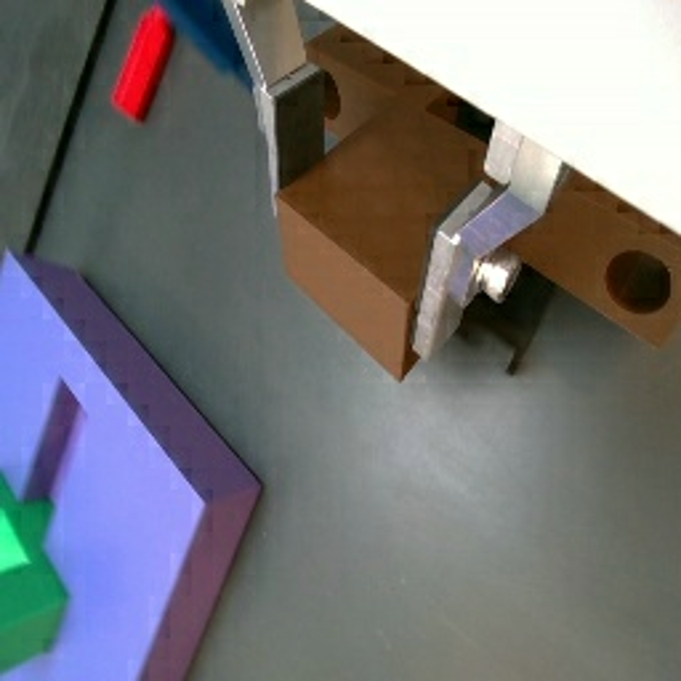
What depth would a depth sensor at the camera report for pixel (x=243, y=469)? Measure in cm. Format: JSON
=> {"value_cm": 25.7}
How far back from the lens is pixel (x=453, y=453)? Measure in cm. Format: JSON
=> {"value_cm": 21.1}
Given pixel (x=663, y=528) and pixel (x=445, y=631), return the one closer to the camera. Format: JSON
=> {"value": "pixel (x=663, y=528)"}
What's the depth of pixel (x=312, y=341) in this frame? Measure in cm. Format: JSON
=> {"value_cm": 25.1}
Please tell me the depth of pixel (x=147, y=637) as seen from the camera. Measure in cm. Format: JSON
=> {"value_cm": 22.0}
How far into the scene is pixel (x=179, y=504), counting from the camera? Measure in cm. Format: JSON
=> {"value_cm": 21.7}
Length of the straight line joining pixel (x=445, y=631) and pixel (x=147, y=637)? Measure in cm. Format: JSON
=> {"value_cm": 15.6}
